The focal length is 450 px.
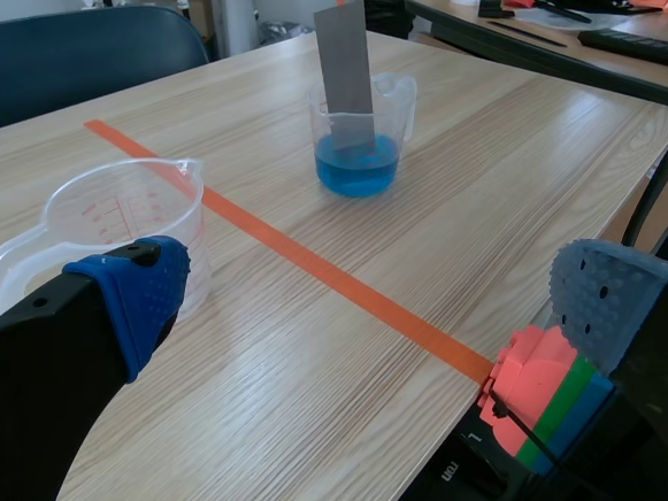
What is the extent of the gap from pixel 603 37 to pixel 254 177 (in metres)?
0.648

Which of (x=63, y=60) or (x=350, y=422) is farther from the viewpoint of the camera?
(x=63, y=60)

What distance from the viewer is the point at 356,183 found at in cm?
40.5

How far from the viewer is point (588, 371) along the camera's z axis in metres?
0.219

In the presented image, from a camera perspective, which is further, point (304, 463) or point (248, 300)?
point (248, 300)

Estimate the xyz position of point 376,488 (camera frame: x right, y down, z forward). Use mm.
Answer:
(21, 121, 224)

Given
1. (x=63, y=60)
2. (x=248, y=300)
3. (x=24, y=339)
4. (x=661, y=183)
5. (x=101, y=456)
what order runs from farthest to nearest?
(x=63, y=60)
(x=661, y=183)
(x=248, y=300)
(x=101, y=456)
(x=24, y=339)

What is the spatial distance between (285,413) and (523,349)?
0.138 meters

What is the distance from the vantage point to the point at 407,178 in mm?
455

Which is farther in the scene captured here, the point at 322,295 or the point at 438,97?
the point at 438,97

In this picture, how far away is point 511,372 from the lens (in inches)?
9.68

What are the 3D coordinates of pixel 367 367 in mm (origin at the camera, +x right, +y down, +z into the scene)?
(21, 73, 281)

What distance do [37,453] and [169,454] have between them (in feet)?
0.624

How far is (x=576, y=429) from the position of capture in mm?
238

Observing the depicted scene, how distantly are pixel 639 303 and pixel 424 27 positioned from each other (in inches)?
103.10

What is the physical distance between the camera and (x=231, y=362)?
0.922ft

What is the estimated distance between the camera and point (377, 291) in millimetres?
333

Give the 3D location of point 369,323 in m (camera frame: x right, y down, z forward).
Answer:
(0.024, 0.050, 0.309)

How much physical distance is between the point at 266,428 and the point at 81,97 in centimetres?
62.1

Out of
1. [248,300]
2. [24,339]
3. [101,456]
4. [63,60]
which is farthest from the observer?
[63,60]

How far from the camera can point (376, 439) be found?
24.4 centimetres

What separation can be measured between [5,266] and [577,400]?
0.304 meters

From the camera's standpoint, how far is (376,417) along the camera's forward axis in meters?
0.254
